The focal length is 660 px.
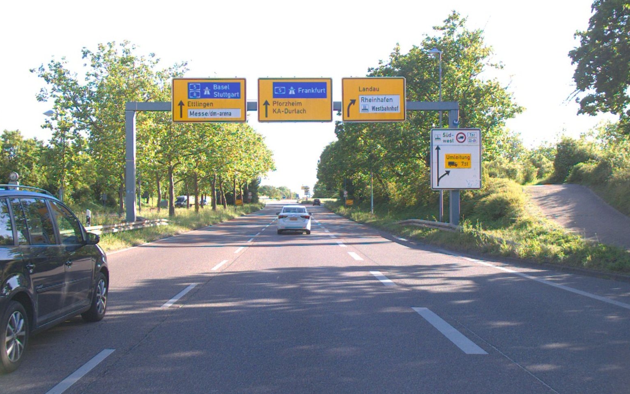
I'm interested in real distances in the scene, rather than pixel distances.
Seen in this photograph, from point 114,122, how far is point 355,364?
112 ft

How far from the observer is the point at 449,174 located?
31.0 meters

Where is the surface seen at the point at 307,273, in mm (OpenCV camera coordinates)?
(-177, 1703, 15483)

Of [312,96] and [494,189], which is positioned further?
[494,189]

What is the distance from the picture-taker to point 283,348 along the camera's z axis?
23.6ft

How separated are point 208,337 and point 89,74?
37272 mm

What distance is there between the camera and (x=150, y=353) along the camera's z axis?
6860mm

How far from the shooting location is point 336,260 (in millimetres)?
19175

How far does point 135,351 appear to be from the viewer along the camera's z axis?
22.5 feet

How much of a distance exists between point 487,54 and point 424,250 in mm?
14094

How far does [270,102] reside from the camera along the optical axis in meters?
30.6

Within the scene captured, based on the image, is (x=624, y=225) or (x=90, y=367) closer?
(x=90, y=367)

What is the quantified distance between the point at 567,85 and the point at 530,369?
15932mm

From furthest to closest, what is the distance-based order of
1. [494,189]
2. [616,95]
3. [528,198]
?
1. [494,189]
2. [528,198]
3. [616,95]

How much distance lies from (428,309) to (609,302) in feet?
10.9

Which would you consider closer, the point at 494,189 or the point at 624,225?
the point at 624,225

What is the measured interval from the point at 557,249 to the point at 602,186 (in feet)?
47.3

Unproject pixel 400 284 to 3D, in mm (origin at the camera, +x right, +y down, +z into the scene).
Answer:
(1770, 1713, 13611)

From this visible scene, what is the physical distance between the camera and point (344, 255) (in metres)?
21.1

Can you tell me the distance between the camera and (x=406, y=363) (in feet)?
22.0

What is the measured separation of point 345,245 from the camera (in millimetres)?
26764

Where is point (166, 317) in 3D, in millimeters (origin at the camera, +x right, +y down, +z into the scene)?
(-2039, 1566, 8993)

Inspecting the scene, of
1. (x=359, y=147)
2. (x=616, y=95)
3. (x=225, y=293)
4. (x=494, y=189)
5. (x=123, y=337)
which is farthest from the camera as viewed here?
(x=359, y=147)
